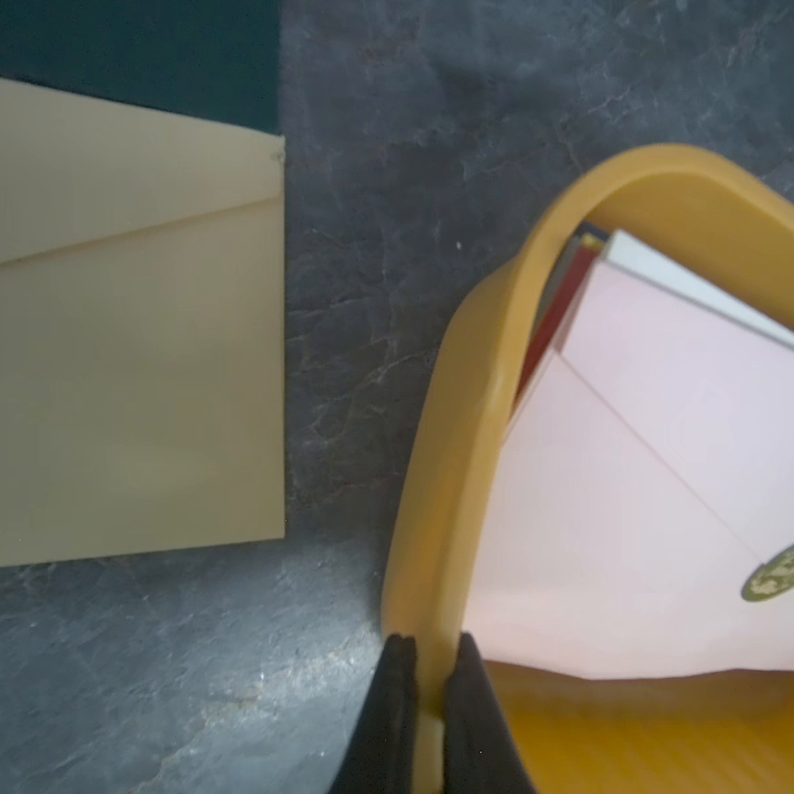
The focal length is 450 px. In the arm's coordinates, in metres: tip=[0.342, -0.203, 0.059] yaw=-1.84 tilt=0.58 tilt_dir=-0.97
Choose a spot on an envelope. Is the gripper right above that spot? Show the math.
Envelope: at (41, 241)
Spot straight below the gripper: (366, 562)
Gap right in the picture ≈ -0.080 m
Gap up in the picture ≈ 0.087 m
Picture right, in the arm's axes = (cos(yaw), sin(yaw)) = (cos(-1.84), sin(-1.84)) = (-0.266, -0.964)
Picture up, in the arm's axes = (-sin(yaw), cos(yaw)) = (0.964, -0.266)
Move = gap right × picture right + gap up × picture up = -0.080 × (-0.266, -0.964) + 0.087 × (0.964, -0.266) = (0.105, 0.054) m
Target = tip + move = (0.342, -0.203) + (0.105, 0.054) = (0.447, -0.149) m
Distance to move = √(0.105² + 0.054²) = 0.118 m
Lined up (within 0.02 m)? 0.118 ≥ 0.02, so no
